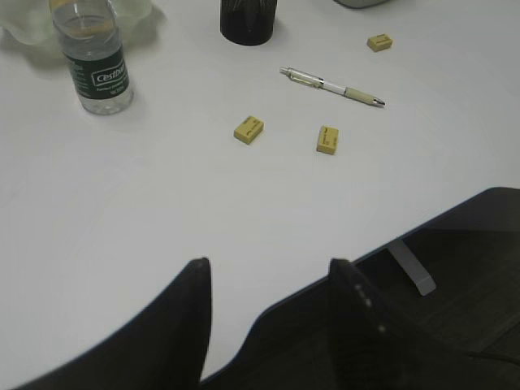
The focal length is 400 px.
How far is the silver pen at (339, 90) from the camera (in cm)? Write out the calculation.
Real size ≈ 14.4 cm
Edge pixels: (279, 70), (384, 105)
Size in the image = sqrt((384 - 279)^2 + (105 - 70)^2) = 111 px
Depth = focal length * real size / size in the image = 400 * 14.4 / 111 = 51.9 cm
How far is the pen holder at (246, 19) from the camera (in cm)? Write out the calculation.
Real size ≈ 7.4 cm
Edge pixels: (220, 22), (273, 22)
Size in the image = 273 - 220 = 53 px
Depth = focal length * real size / size in the image = 400 * 7.4 / 53 = 55.8 cm
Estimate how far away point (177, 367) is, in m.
0.081
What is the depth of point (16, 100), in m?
0.453
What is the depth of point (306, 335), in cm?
112.2
